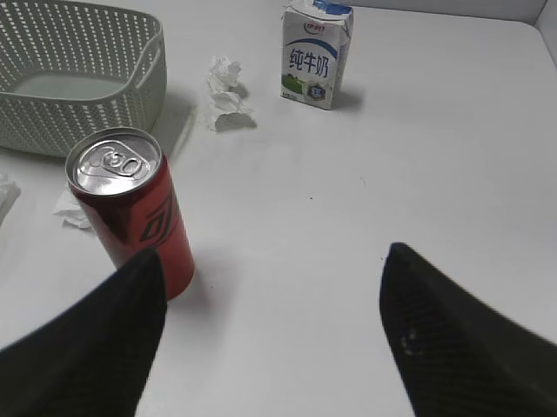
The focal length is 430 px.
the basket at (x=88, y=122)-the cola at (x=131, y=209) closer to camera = the cola
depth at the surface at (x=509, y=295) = 346 mm
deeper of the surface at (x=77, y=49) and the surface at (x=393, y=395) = the surface at (x=77, y=49)
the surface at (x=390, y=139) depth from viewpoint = 460 mm
